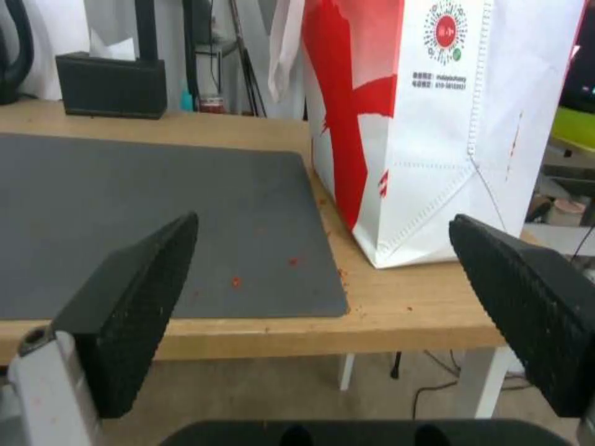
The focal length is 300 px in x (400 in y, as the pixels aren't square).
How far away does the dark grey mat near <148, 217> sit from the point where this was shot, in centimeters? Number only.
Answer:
38.6
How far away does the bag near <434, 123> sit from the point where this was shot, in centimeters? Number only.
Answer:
30.6
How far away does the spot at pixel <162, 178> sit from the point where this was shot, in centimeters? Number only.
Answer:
48.5
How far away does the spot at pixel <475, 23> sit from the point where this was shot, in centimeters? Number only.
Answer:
28.7
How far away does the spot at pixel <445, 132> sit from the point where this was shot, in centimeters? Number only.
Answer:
30.9
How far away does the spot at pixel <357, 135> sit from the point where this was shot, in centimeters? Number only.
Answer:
32.9
